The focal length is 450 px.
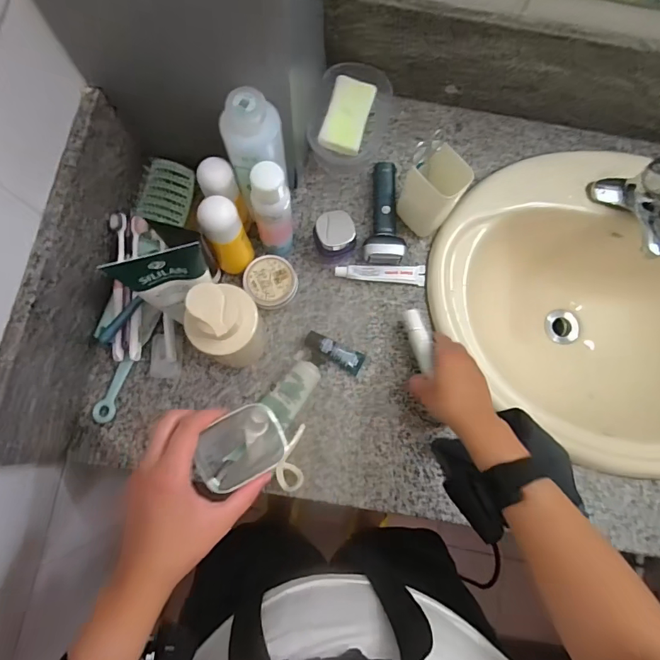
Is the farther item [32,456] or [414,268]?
[414,268]

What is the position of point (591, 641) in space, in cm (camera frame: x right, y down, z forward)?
(19.4, 23.2, 33.6)

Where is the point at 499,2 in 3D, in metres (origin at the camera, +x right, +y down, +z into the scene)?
(0.198, -0.382, 0.527)

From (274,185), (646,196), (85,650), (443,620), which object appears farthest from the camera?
(646,196)

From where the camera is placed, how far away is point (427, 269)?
2.056 feet

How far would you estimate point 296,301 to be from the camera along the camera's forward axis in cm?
61.2

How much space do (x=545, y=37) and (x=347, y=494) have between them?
612 millimetres

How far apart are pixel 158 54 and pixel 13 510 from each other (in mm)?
552

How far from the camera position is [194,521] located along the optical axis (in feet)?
1.118

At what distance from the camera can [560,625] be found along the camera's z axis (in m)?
0.361

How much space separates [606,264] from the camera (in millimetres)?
687

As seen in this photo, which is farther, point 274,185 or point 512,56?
point 512,56

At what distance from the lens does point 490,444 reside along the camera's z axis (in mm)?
440

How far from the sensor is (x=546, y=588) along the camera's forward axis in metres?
0.375

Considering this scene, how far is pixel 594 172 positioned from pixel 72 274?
703 mm

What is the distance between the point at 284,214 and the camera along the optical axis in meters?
0.519

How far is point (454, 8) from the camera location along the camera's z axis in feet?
1.761

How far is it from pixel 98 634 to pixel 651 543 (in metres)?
0.619

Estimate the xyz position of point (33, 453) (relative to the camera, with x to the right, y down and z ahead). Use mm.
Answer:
(-322, 134, 489)

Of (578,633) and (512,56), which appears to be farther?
(512,56)

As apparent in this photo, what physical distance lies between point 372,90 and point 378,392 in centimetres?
42.1

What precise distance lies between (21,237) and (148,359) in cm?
19.8

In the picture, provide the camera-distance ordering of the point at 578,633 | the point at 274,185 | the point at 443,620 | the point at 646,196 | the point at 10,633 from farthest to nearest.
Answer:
the point at 646,196
the point at 10,633
the point at 274,185
the point at 443,620
the point at 578,633
